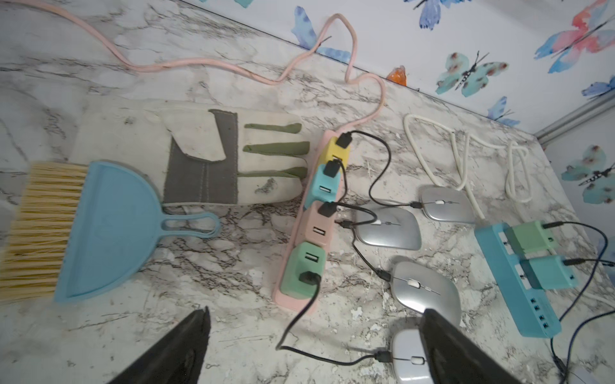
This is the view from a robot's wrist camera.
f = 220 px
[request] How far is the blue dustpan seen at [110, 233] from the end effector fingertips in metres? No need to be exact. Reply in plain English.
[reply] About 0.22 metres.
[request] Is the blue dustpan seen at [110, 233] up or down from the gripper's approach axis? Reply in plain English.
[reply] In the gripper's own frame, the vertical direction toward the blue dustpan seen at [110, 233] is down.
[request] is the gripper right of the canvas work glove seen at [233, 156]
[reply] Yep
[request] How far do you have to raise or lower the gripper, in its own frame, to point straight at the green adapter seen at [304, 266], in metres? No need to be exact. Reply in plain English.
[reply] For the arm to point straight at the green adapter seen at [304, 266], its up/down shift in the tool frame is 0.04 metres down.
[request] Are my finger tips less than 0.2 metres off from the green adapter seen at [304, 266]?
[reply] Yep
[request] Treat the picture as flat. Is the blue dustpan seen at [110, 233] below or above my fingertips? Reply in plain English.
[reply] In the picture, the blue dustpan seen at [110, 233] is above the fingertips.
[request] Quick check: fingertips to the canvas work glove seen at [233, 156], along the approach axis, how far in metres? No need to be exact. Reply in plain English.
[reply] The canvas work glove seen at [233, 156] is 0.20 metres ahead.
